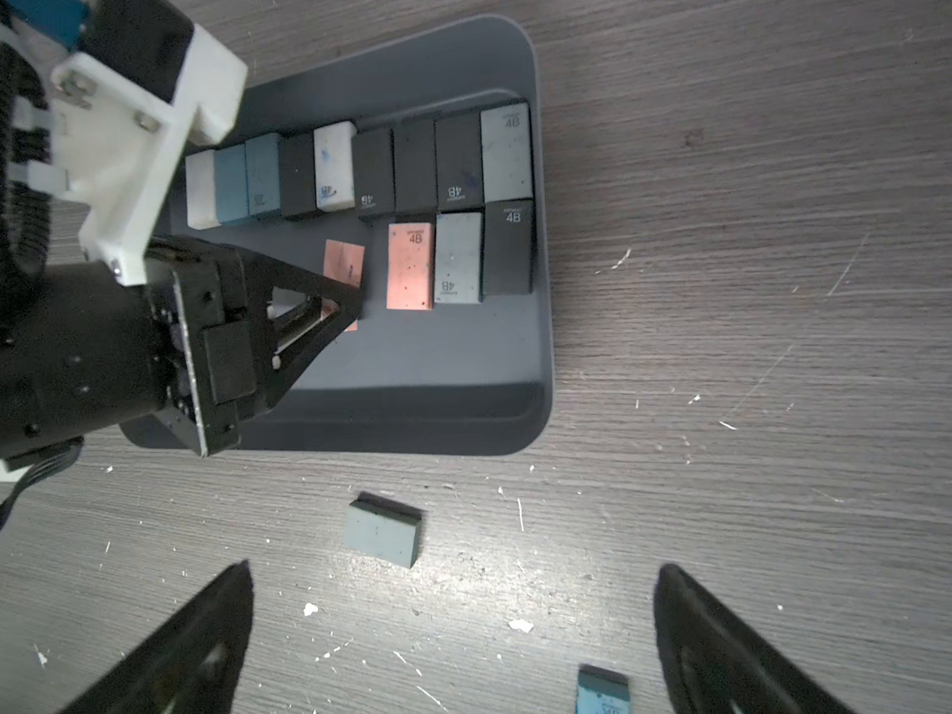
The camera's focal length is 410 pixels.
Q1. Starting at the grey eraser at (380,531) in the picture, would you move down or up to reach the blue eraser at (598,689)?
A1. down

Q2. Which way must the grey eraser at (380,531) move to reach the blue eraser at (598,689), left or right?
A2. right

